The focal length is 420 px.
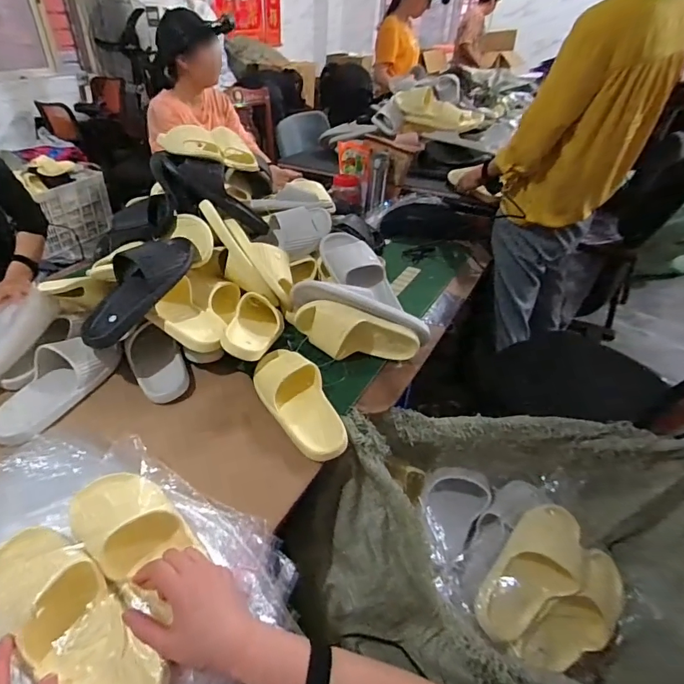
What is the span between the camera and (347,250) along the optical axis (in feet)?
3.223

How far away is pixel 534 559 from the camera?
2.454ft

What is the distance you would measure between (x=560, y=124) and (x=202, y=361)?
3.502ft

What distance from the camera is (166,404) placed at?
74.3 centimetres

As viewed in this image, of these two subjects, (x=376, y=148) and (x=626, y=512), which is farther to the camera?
(x=376, y=148)

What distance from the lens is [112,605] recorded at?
16.72 inches

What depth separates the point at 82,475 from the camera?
1.887ft

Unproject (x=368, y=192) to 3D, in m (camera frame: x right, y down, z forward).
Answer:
(0.090, -0.577, 1.642)

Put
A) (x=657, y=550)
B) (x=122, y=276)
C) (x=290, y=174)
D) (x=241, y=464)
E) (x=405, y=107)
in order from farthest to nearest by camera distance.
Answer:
(x=405, y=107) → (x=290, y=174) → (x=657, y=550) → (x=122, y=276) → (x=241, y=464)

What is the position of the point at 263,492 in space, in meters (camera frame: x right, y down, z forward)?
(-0.119, 0.220, 0.610)

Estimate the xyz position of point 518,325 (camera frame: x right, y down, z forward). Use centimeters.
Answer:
(59.2, -5.9, 152.6)

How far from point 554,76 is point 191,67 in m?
1.190

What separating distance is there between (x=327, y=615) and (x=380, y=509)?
0.178m

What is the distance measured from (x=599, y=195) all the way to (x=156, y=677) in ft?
4.947

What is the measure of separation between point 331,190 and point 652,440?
1300 mm

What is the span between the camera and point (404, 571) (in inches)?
27.02

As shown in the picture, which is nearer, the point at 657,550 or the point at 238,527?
the point at 238,527

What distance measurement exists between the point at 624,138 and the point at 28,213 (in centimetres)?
170.0

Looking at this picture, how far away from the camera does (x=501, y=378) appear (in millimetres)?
1631

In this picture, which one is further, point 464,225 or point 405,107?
point 405,107

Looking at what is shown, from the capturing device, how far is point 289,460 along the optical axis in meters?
0.656

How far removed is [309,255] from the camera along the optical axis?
102.9 centimetres

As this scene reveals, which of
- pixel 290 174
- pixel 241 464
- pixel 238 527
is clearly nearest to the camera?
pixel 238 527
